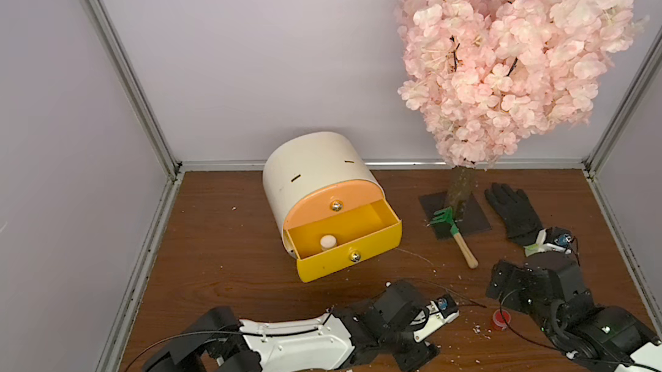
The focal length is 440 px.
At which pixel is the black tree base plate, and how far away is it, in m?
(471, 219), 1.105 m
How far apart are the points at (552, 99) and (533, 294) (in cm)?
32.8
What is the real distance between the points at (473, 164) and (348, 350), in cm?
47.3
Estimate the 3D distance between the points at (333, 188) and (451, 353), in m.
0.411
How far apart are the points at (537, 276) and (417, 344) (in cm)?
26.5
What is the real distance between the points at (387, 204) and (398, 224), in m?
0.061
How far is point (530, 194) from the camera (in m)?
1.159
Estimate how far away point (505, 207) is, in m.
1.126
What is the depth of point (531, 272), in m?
0.590
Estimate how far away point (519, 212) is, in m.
1.116
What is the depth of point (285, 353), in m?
0.517
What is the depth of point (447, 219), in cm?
108.5
